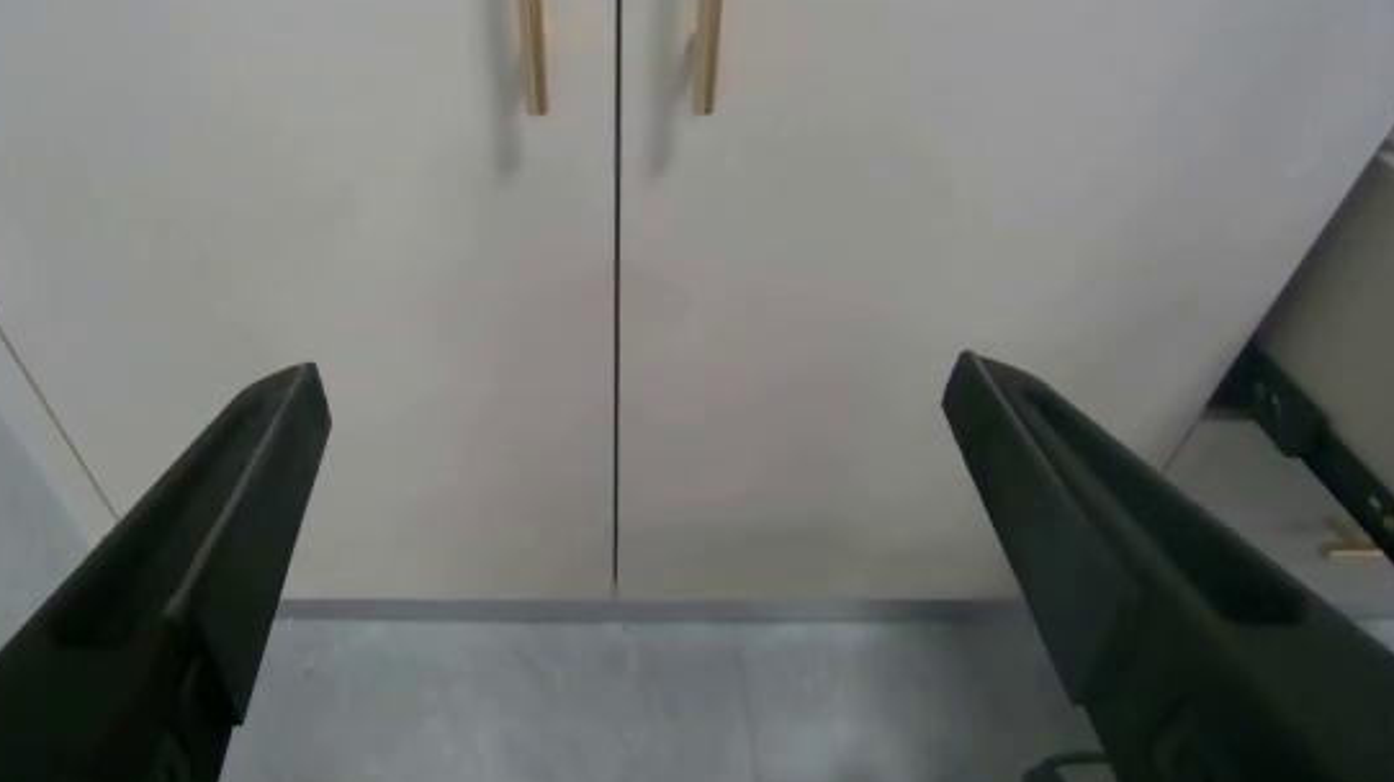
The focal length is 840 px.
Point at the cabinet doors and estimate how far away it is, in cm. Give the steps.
Location: (839, 312)
Edges: (623, 275), (1289, 275)
Span in the image = 1289 - 623 = 666 px
Physical span ≈ 38.0 cm
Depth = focal length * physical span / span in the image = 840 * 38.0 / 666 = 47.9 cm
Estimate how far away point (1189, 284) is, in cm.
47.2
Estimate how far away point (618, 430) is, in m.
0.542
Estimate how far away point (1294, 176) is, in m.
0.426
